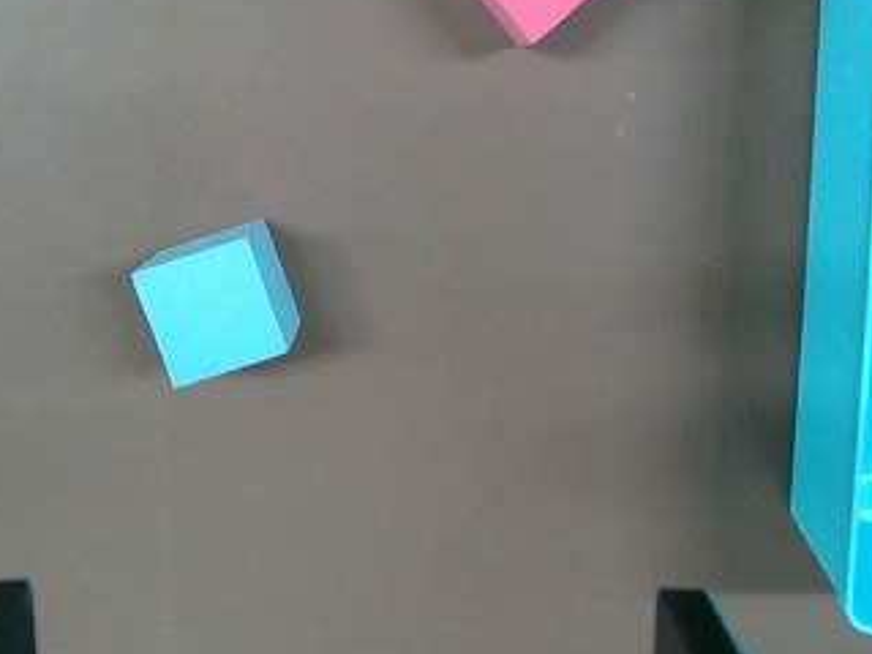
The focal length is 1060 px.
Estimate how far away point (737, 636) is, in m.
0.59
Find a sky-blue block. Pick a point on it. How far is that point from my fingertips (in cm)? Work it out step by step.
Where the fingertips would meet: pixel (354, 611), depth ≈ 16.4 cm
Sky-blue block: pixel (213, 292), depth ≈ 49.4 cm
Ahead = object depth - fingertip depth = 49.4 - 16.4 = 33.0 cm
Right of the fingertips ≈ -8.7 cm
Down from the fingertips ≈ -2.9 cm
Total distance = √(ahead² + right² + down²) = √(33.0² + (-8.7)² + (-2.9)²) = 34.3 cm
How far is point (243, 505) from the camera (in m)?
0.58
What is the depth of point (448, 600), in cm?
58.7
